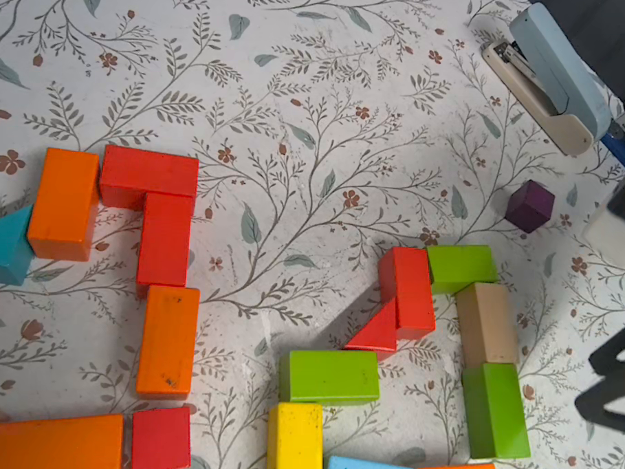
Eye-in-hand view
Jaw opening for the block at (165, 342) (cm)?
2.9 centimetres

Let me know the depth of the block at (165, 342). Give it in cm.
26.8 centimetres

